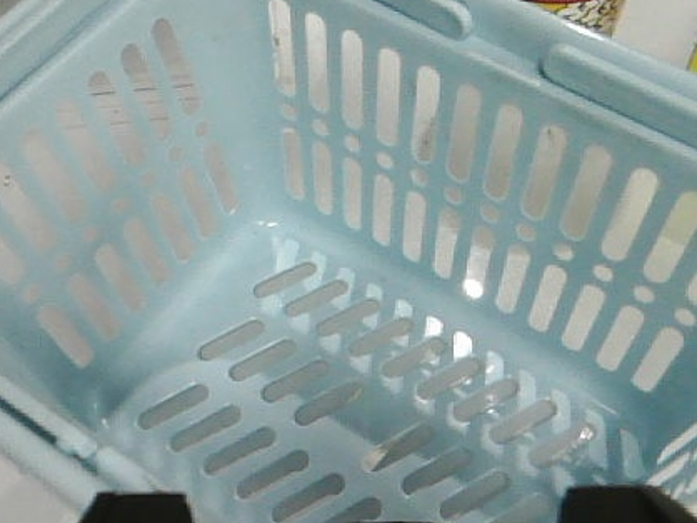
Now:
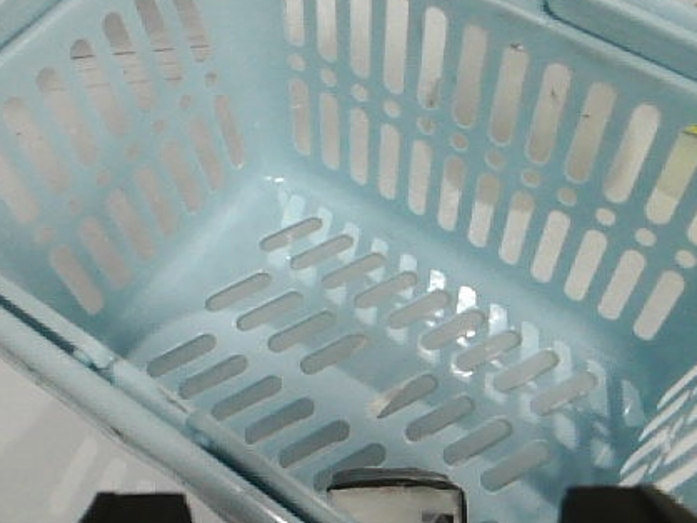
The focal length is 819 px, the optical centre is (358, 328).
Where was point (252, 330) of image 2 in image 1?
[246, 380]
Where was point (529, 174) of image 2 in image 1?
[524, 228]
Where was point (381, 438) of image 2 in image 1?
[376, 492]
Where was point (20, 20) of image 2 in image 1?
[4, 85]
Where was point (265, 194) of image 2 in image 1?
[258, 238]
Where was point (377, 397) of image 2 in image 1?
[372, 449]
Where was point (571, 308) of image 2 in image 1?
[569, 358]
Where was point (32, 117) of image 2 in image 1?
[18, 179]
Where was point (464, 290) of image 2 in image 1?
[460, 337]
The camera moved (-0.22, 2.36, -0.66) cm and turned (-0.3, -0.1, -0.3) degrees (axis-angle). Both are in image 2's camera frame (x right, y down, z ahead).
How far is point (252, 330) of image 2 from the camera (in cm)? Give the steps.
In image 1: (246, 380)
Lens distortion: small
With the camera's turn undone = (246, 380) rotated by (0.3, 0.1, 0.3) degrees = (247, 375)
Parallax in y = 375 - 330 = 45 px
Pixels from centre = 375 - 328 = 47 px
Depth = (focal length × move down - pixels from centre × move ahead) / parallax = (819 × 2.36 - 47 × (-0.66)) / 45 = (1932.84 - (-31.02)) / 45 = 1963.86 / 45 = 43.6 cm
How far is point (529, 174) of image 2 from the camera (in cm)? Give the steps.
In image 1: (524, 228)
Lens distortion: small
With the camera's turn undone = (524, 228) rotated by (0.3, 0.1, 0.3) degrees = (526, 224)
Parallax in y = 224 - 174 = 50 px
Pixels from centre = 224 - 328 = -104 px
Depth = (focal length × move down - pixels from centre × move ahead) / parallax = (819 × 2.36 - (-104) × (-0.66)) / 50 = (1932.84 - 68.64) / 50 = 1864.2 / 50 = 37.3 cm
